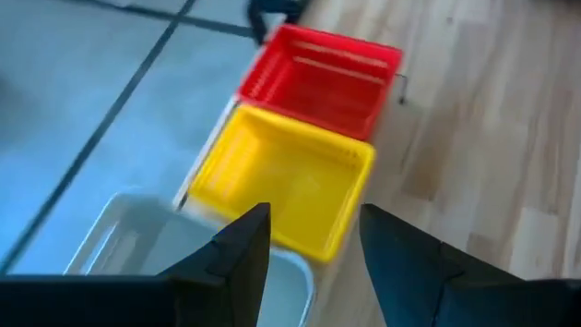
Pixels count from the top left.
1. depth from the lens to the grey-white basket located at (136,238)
11.6in
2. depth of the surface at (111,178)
53.2in
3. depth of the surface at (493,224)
12.5in
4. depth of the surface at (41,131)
61.7in
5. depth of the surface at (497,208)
12.8in
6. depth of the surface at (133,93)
60.1in
